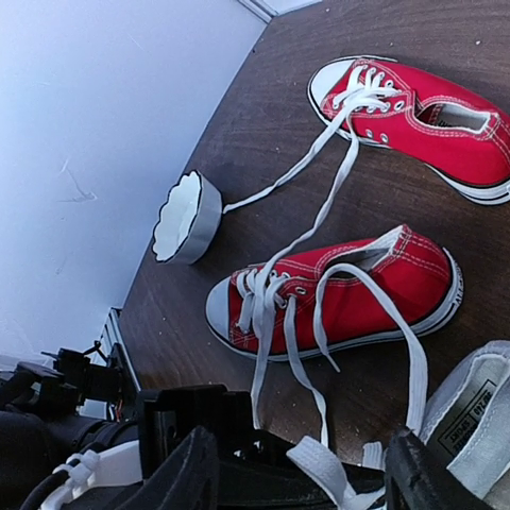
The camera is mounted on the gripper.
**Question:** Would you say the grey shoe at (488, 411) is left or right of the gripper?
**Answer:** right

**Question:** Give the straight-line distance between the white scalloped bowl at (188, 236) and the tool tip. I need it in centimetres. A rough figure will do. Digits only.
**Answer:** 38

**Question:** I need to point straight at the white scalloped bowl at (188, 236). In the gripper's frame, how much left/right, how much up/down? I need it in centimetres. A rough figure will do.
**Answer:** left: 13 / down: 7

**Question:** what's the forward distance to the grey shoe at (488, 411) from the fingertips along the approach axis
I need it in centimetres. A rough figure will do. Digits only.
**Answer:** 3

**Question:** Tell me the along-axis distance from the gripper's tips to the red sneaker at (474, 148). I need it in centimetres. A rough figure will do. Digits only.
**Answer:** 13

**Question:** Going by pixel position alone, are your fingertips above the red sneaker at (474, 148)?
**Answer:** no

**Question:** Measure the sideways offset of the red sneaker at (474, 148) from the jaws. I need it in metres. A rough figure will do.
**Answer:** right: 0.10

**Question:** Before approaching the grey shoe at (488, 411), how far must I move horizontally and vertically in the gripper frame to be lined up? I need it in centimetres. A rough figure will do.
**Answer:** right: 8 / down: 3

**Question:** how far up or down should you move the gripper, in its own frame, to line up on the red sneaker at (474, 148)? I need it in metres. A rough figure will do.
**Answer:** up: 0.07

